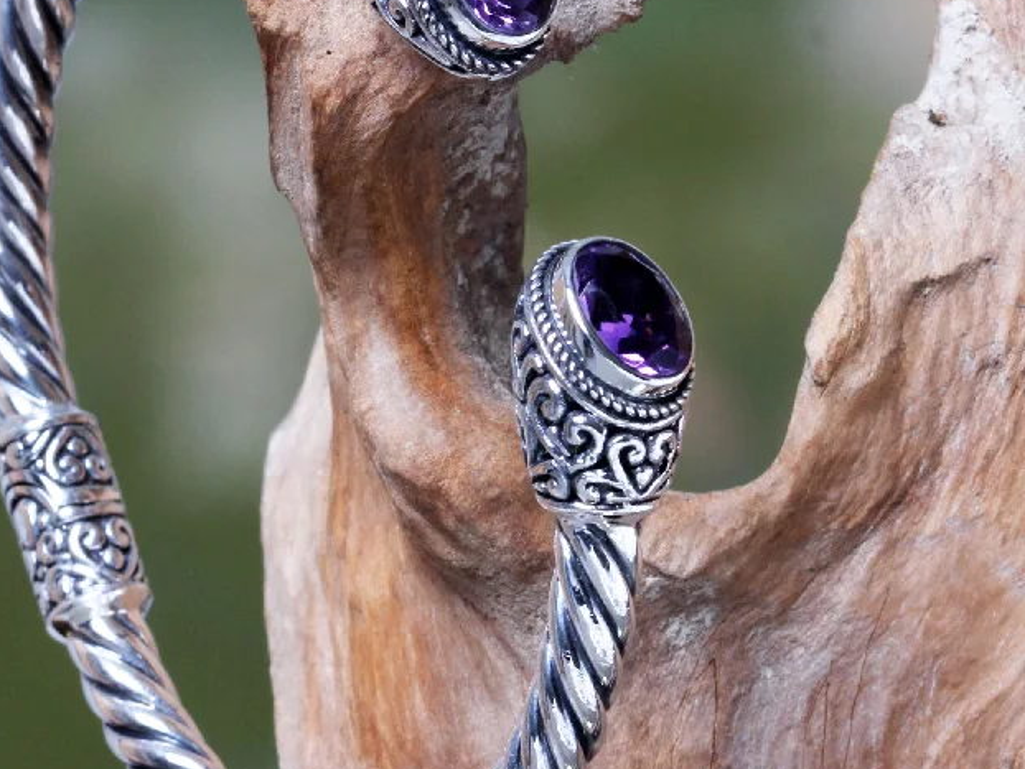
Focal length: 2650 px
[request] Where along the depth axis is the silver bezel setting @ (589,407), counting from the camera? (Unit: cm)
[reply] I'd estimate 13.9 cm.
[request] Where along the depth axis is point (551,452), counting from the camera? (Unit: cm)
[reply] I'd estimate 14.1 cm.
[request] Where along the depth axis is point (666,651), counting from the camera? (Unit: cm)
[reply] I'd estimate 15.7 cm.
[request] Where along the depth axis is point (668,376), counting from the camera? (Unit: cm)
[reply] I'd estimate 13.9 cm.
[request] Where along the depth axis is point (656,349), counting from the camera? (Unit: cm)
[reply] I'd estimate 13.9 cm.
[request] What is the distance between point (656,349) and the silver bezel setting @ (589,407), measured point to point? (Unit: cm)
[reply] My estimate is 0.5 cm.
